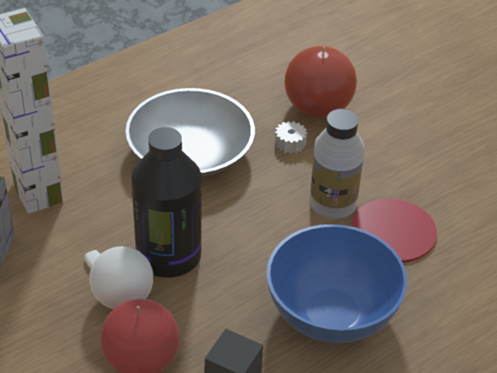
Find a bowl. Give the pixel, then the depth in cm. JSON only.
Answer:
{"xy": [336, 282], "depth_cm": 106.3}

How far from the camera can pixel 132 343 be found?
37.07 inches

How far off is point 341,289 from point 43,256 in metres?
0.29

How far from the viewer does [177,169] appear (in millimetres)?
993

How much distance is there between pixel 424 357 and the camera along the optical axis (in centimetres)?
100.8

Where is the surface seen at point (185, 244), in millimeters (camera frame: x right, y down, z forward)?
(-59, 54, 1043)

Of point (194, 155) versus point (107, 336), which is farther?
point (194, 155)

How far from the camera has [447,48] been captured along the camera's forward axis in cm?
134.4

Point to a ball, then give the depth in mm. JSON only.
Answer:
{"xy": [120, 277], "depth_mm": 998}

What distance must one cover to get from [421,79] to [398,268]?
0.35 meters

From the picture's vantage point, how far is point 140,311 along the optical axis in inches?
37.61

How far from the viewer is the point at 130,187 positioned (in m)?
1.16

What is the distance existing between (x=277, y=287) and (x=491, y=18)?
21.55 inches

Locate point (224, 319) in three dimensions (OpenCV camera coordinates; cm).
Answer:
(-2.2, 12.3, 103.3)

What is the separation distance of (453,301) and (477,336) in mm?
46

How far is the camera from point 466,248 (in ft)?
3.63

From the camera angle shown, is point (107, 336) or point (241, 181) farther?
point (241, 181)

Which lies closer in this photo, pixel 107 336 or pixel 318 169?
pixel 107 336

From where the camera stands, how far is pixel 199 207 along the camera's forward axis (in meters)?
1.03
